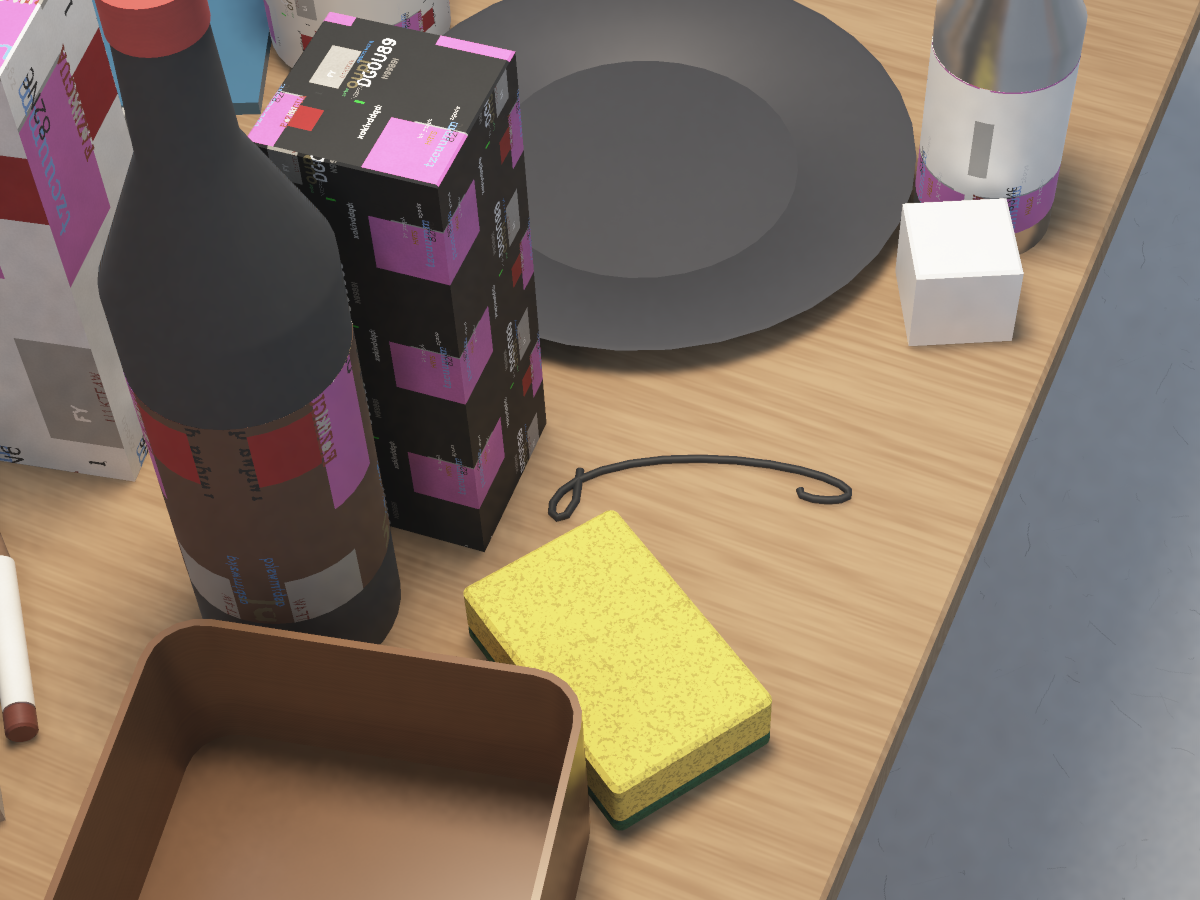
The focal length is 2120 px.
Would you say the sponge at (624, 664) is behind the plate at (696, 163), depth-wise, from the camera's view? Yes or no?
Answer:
no
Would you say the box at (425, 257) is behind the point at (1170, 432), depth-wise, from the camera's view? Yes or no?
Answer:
no
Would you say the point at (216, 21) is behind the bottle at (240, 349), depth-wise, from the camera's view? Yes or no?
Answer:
yes
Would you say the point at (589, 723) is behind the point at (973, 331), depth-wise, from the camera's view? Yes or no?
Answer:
no
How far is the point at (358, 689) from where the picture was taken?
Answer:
28.8 inches
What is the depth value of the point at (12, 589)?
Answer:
31.9 inches
